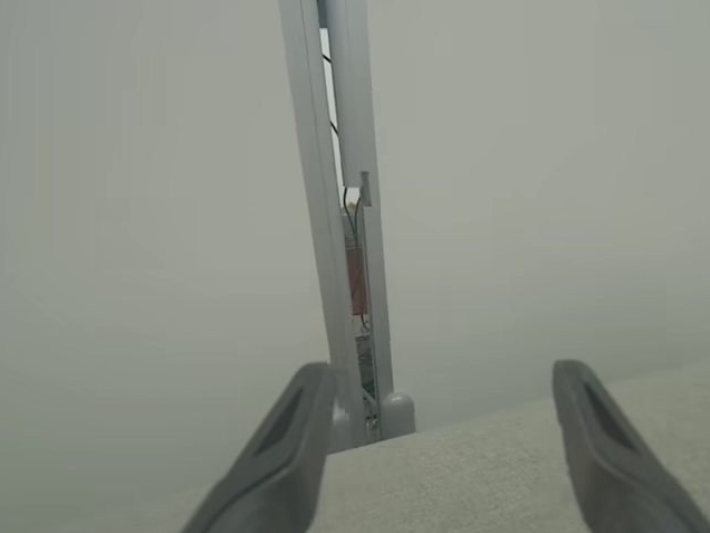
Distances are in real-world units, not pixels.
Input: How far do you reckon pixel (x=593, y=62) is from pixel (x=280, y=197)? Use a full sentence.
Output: The estimated distance from pixel (x=280, y=197) to pixel (x=593, y=62) is 36.1 cm.
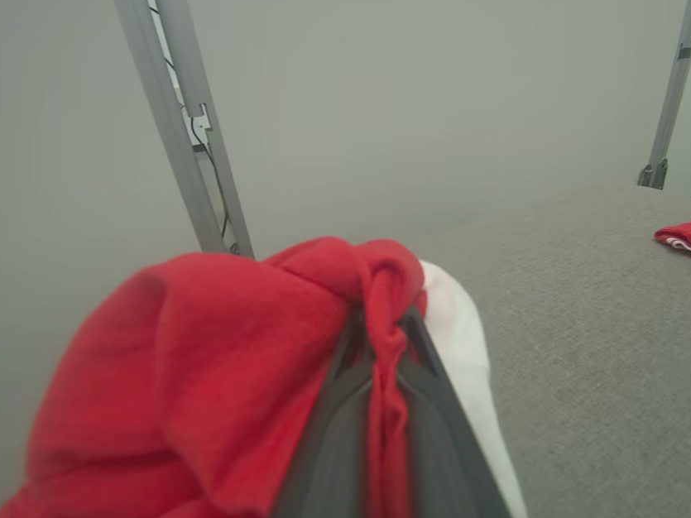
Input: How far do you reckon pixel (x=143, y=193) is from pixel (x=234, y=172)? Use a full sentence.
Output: The estimated distance from pixel (x=234, y=172) to pixel (x=143, y=193) is 12.1 cm.
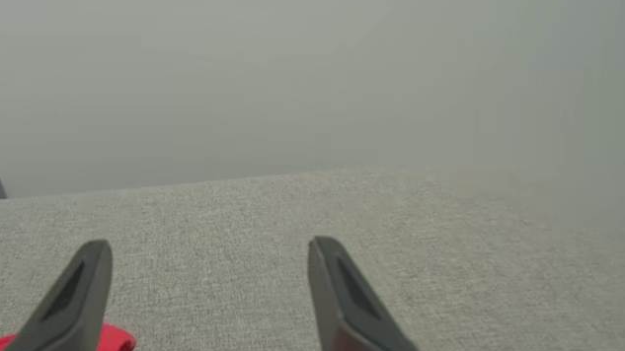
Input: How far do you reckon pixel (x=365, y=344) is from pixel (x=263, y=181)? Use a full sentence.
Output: The estimated distance from pixel (x=263, y=181) to pixel (x=365, y=344) is 25.4 cm.
